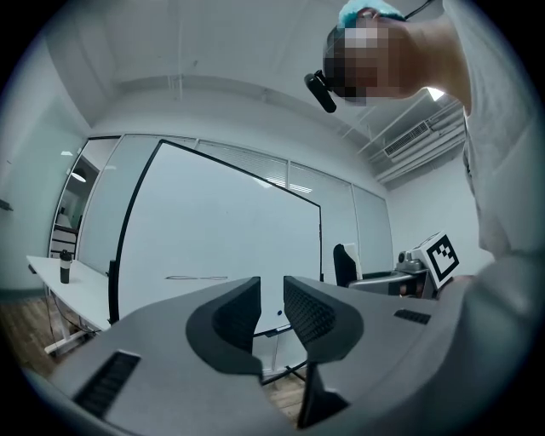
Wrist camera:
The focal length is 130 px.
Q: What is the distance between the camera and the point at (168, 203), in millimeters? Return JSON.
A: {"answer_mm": 439}
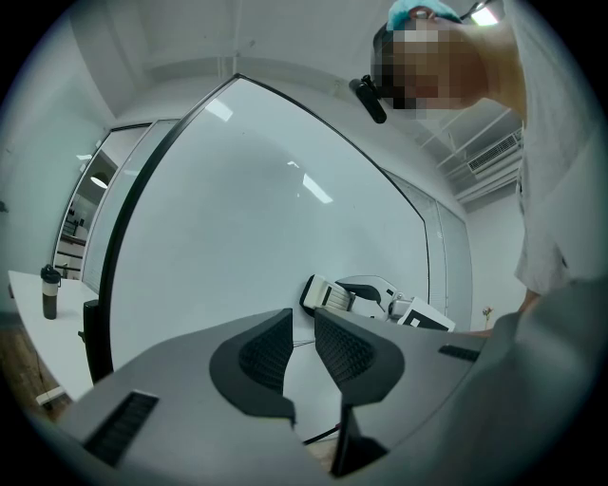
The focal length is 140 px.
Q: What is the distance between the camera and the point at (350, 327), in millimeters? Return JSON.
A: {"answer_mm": 75}
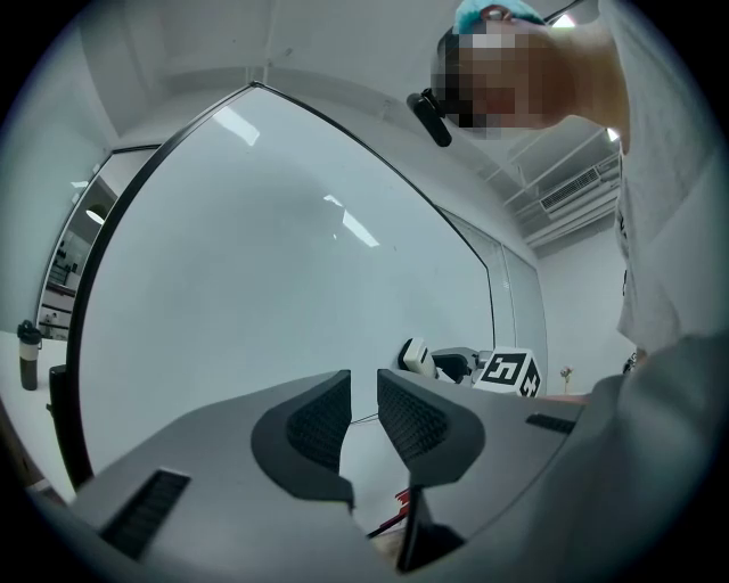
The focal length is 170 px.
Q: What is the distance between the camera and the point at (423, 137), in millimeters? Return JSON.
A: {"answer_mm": 1536}
